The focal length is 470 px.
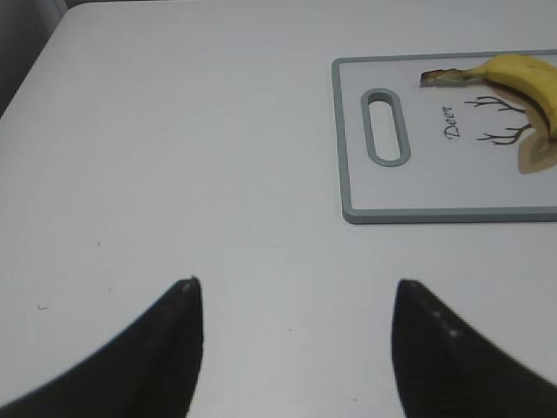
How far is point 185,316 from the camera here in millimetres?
102

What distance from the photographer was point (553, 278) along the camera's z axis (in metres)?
0.361

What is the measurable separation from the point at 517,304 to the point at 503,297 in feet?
0.034

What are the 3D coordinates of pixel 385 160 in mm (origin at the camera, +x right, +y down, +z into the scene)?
(99, -45, 437)

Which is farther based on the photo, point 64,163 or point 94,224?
point 64,163

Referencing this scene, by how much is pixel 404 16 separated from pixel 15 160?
479 mm

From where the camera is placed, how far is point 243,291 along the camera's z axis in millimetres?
372

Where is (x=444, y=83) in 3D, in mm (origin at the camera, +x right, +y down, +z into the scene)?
(176, -133, 498)

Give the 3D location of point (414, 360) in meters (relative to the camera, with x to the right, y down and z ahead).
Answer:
(0.029, 0.033, 0.104)

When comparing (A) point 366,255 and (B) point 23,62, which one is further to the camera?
(B) point 23,62

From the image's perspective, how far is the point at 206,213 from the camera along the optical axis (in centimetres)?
42.1

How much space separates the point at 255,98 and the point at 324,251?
210mm

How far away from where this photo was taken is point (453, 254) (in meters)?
0.380

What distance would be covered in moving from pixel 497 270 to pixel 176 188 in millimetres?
281

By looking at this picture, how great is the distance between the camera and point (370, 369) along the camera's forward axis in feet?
1.080

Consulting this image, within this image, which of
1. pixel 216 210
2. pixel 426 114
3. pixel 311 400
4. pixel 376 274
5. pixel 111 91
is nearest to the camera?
pixel 311 400

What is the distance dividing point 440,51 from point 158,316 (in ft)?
1.750

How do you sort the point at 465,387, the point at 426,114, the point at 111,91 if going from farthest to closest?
the point at 111,91
the point at 426,114
the point at 465,387

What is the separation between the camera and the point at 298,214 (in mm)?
413

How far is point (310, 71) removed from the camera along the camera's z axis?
53.7cm

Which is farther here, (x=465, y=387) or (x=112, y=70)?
(x=112, y=70)

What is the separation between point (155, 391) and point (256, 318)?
0.912 ft

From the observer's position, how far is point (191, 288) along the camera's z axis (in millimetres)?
111
